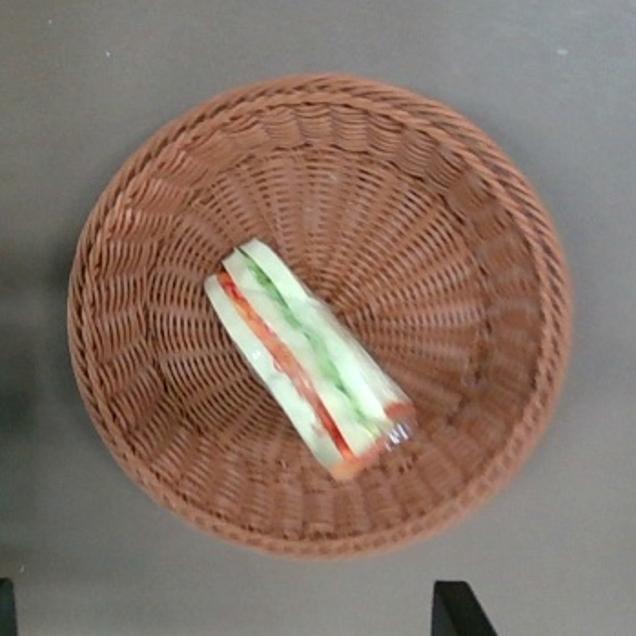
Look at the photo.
To get my fingers lined up with the basket weave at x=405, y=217, which way and how far do I move sideways? Tell me briefly. Answer: 0.088 meters right.
Operator question: how far should I jog the arm left/right and up/down to center on the sandwich? Tell me briefly. Answer: Shift 0.043 meters right and 0.001 meters up.
Vertically, in the gripper's view, how far is the basket weave from the jaws' center line? Tell me briefly. Answer: Offset is 0.096 meters up.
If the gripper moves 0.2 meters in the direction it points, is it still short of the basket weave, or not? Reply YES or NO. Answer: YES
What distance along the pointing axis separates the jaws from the sandwich? Tell me briefly. Answer: 0.204 meters.
